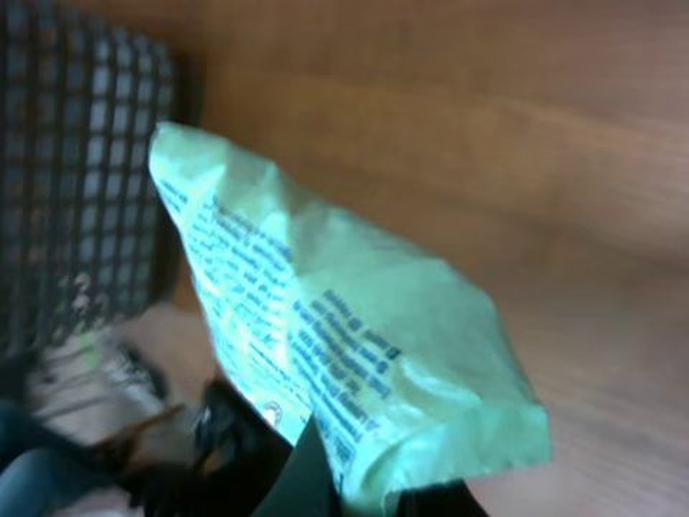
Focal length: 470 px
**Taking the spot at x=534, y=40 as the reference, how far behind it is the spot at x=447, y=104 in depth? Give it in m. Tell me briefly.**
by 0.048 metres

**Am I right that the spot at x=158, y=79 is closer to the camera than the spot at x=323, y=379, or not?**
no

**how far between the spot at x=447, y=104 and the spot at x=534, y=40
Give it in m. Tell me briefly.**
~0.076 metres

**Estimate the camera's range to the spot at x=139, y=134. Give it in m. Tell me briefly.**
It's about 0.533 metres away.

**From the camera's point of view, which is nearer: the spot at x=497, y=392 or the spot at x=195, y=32? Tell me briefly.**
The spot at x=497, y=392 sits closer.

**Could you work out the distance between the spot at x=497, y=392 and the spot at x=139, y=134? Give it in m. Tell me briefly.**
Around 0.550 metres, point to point.

**How distant is the spot at x=323, y=379 from the spot at x=158, y=79? Give it in m. Tell me briefly.**
Straight line: 0.538 metres.

